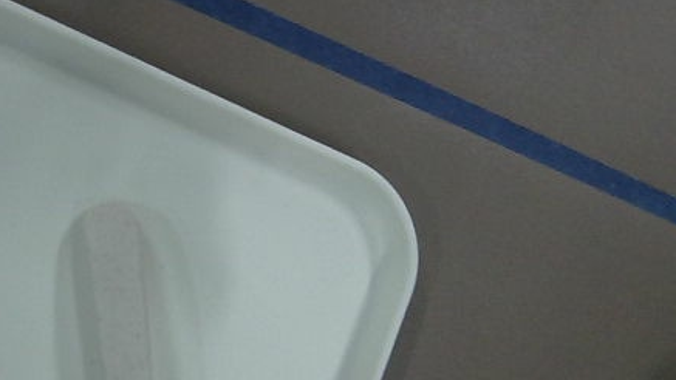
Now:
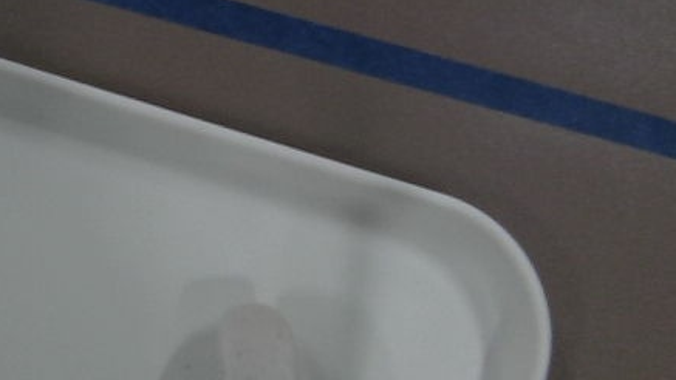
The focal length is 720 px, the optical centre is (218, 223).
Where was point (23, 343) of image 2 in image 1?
[32, 239]
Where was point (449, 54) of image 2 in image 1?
[369, 53]
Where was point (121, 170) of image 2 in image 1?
[118, 111]
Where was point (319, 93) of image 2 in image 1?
[273, 70]
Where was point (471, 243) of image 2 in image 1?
[370, 195]
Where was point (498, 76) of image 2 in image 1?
[402, 74]
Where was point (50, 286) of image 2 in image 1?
[55, 196]
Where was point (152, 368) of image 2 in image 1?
[130, 266]
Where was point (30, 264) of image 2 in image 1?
[40, 178]
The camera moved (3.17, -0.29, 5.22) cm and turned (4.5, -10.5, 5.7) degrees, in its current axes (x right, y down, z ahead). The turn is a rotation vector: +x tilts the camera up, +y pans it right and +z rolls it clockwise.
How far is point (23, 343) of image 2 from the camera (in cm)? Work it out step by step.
Match in image 1: (32, 239)
Lens distortion: small
Corrected for the turn = (32, 239) rotated by (-4.5, 10.5, -5.7) degrees = (172, 306)
Parallax in x = 172 - 23 = 149 px
Pixels from centre = 172 - 218 = -46 px
Depth = (focal length * move right - pixels from centre * move ahead) / parallax = (720 * 3.17 - (-46) * 5.22) / 149 = (2282.4 - (-240.12)) / 149 = 2522.52 / 149 = 16.9 cm
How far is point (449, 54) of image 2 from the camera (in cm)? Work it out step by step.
Match in image 1: (369, 53)
Lens distortion: small
Corrected for the turn = (369, 53) rotated by (-4.5, 10.5, -5.7) degrees = (494, 83)
Parallax in x = 494 - 449 = 45 px
Pixels from centre = 494 - 218 = 276 px
Depth = (focal length * move right - pixels from centre * move ahead) / parallax = (720 * 3.17 - 276 * 5.22) / 45 = (2282.4 - 1440.72) / 45 = 841.68 / 45 = 18.7 cm
